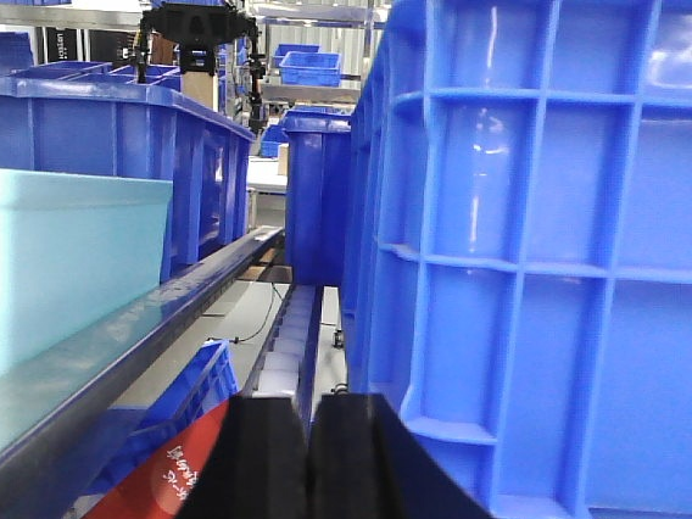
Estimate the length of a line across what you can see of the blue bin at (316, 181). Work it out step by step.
True span: about 18.8 cm
Endpoints: (316, 112), (316, 284)
Span in pixels = 284 - 112 = 172 px
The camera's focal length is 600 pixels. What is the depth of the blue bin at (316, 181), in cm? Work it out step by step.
Distance = focal length * true span / span in pixels = 600 * 18.8 / 172 = 65.6 cm
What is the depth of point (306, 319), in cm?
56.1
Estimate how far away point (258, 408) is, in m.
0.103
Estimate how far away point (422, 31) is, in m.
0.196
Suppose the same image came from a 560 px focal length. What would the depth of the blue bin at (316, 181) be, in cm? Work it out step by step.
Distance = focal length * true span / span in pixels = 560 * 18.8 / 172 = 61.2 cm
